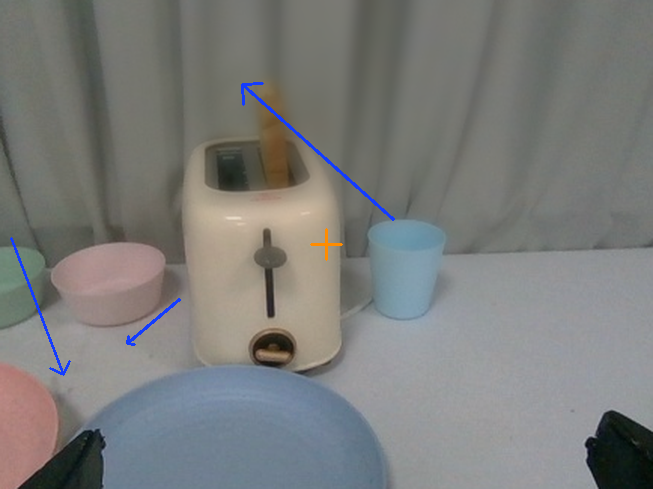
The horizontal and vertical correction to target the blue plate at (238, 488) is 0.03 metres to the left and 0.26 metres down.
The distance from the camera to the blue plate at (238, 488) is 0.43 metres.
